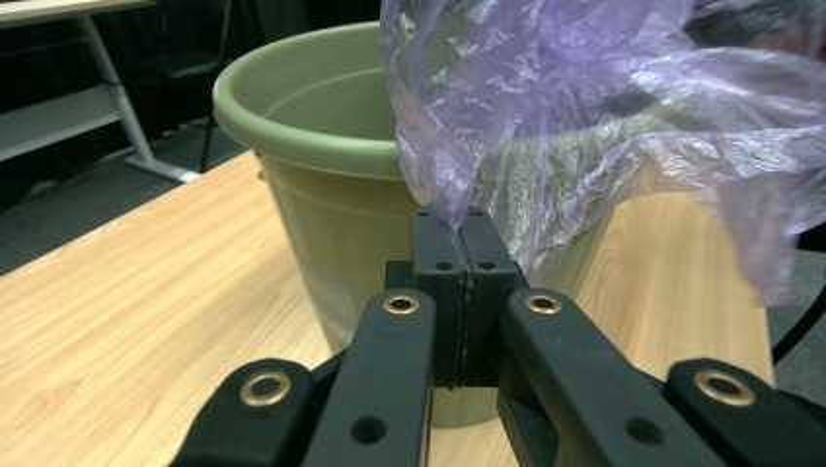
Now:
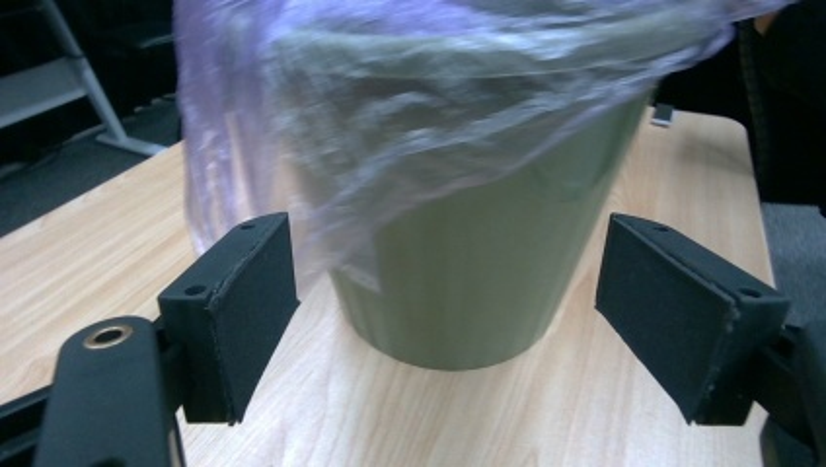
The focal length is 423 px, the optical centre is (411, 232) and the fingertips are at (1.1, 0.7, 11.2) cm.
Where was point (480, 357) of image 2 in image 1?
[460, 418]
